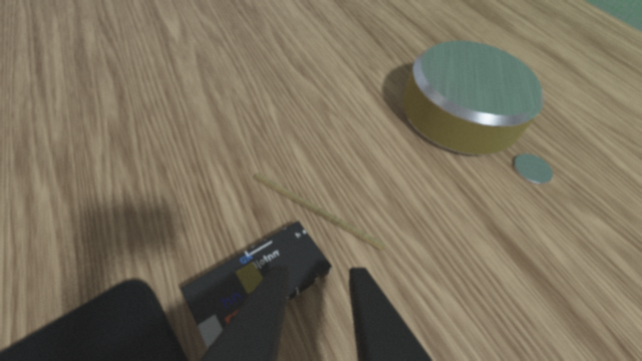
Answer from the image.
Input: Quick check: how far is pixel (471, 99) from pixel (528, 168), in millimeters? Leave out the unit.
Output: 61
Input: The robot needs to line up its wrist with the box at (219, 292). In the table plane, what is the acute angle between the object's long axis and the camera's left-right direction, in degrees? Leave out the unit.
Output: 35
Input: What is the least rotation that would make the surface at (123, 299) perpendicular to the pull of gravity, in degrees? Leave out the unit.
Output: 0
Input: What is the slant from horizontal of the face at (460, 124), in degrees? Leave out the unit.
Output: 90
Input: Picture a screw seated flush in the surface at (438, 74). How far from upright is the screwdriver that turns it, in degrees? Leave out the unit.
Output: 0
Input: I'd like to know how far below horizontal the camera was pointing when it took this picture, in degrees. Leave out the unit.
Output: 54
